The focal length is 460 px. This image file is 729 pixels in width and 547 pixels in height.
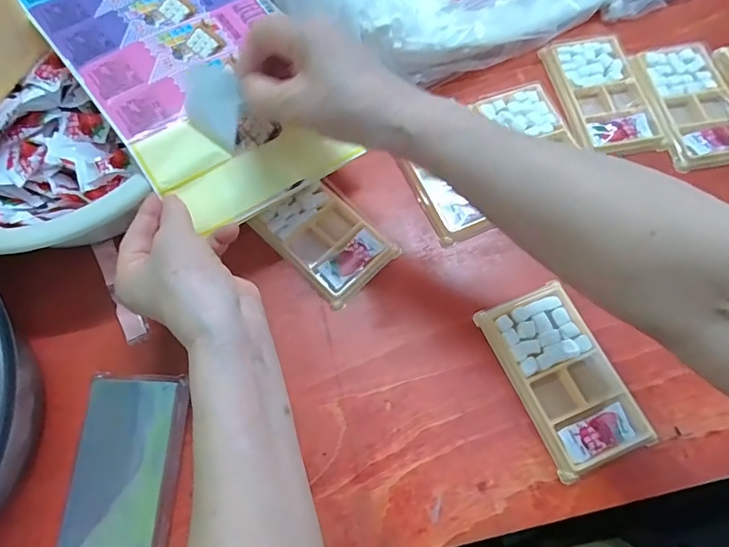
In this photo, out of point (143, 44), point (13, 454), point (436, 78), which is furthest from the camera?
point (436, 78)

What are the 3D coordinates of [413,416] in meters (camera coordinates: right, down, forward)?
(0.037, 0.112, 0.367)

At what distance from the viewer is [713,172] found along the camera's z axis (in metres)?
0.454

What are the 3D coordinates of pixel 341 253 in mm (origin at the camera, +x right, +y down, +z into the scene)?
(-21, -17, 400)

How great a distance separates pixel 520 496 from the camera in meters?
0.351

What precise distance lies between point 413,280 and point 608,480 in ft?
0.684

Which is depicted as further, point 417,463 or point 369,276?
point 369,276

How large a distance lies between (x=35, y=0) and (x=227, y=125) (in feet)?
0.642

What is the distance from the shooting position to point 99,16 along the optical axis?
353 mm

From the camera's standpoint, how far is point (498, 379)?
1.249 ft

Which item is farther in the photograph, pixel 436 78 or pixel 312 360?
pixel 436 78

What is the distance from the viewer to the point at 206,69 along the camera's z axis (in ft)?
1.146

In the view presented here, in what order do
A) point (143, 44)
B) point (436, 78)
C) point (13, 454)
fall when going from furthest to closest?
1. point (436, 78)
2. point (143, 44)
3. point (13, 454)

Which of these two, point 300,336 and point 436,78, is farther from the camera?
point 436,78

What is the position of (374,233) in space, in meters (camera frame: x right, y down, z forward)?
(0.007, -0.035, 0.413)

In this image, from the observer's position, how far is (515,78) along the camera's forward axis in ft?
1.600

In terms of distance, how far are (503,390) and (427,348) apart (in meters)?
0.067

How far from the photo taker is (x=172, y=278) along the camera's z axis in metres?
0.267

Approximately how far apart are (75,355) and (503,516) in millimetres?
359

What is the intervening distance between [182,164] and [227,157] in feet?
0.110

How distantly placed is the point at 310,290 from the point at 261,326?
11.5 centimetres

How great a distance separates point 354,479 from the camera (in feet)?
1.149

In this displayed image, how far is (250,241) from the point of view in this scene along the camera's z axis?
411 mm
